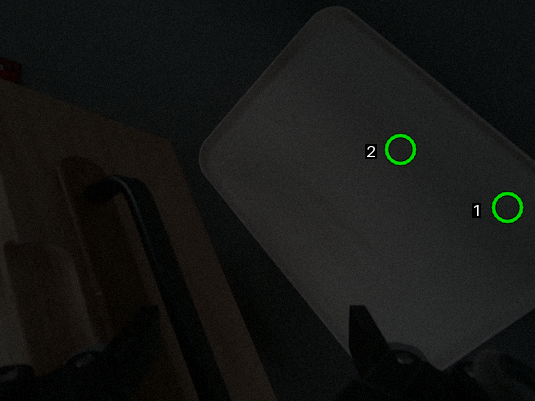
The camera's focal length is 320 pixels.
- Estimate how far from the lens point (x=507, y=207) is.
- 0.310 m.
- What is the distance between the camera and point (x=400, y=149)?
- 0.347 m.
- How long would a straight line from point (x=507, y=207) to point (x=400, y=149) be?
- 0.116 m.
